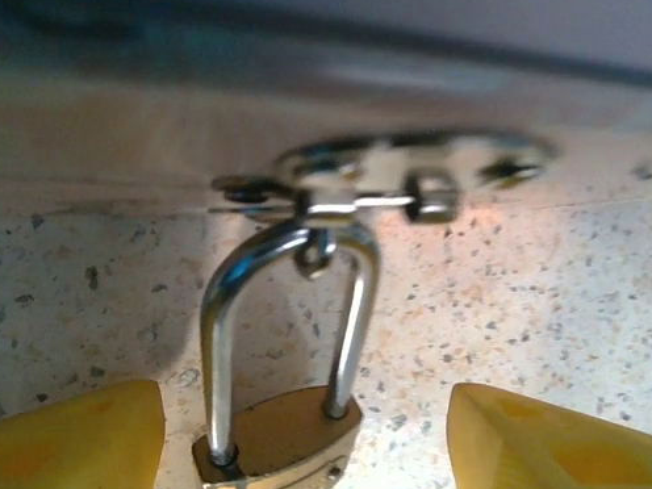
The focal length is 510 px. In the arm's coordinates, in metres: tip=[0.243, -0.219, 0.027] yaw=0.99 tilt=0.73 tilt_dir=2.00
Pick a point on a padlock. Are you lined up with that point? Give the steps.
Padlock: pixel (278, 460)
Where the gripper would land if lowered straight down: (278, 397)
Offset right in the image ≈ -0.003 m
Offset up in the image ≈ -0.009 m
Image right, in the arm's axes = (cos(yaw), sin(yaw)) = (cos(0.99), sin(0.99)) = (0.549, 0.836)
Image up, in the arm's axes = (-sin(yaw), cos(yaw)) = (-0.836, 0.549)
Move = offset right * image right + offset up * image up = -0.003 * (0.549, 0.836) + (-0.009) * (-0.836, 0.549) = (0.006, -0.007) m
New position = tip + move = (0.243, -0.219) + (0.006, -0.007) = (0.249, -0.226) m
Distance to move = sqrt(0.006^2 + (-0.007)^2) = 0.009 m
Lined up (within 0.02 m)? 0.009 < 0.02, so yes
